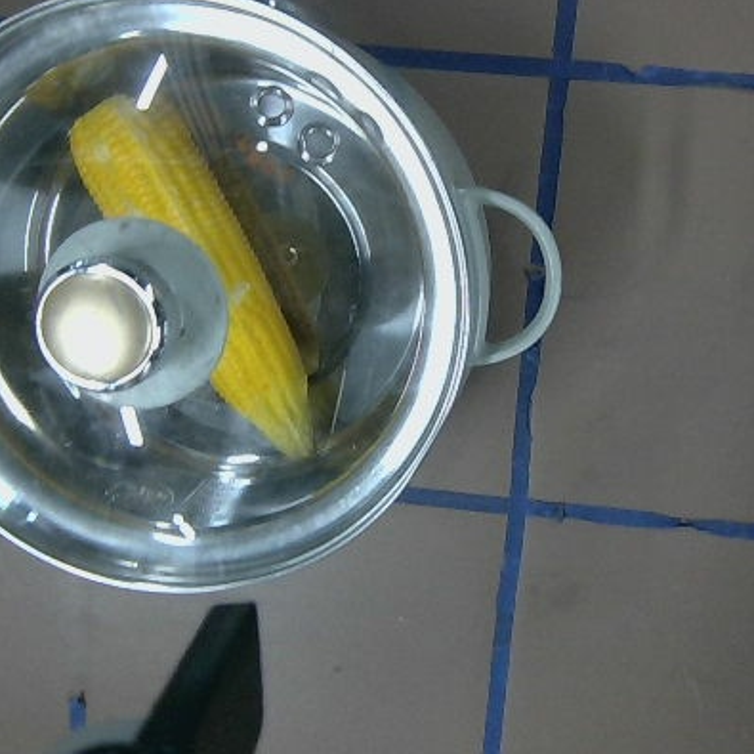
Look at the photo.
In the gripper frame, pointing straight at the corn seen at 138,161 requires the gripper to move up.
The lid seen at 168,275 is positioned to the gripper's left.
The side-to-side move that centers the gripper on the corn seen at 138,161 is 5.9 inches left.
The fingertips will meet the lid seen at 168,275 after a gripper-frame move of 4.5 inches left, 1.9 inches up and 6.1 inches forward.
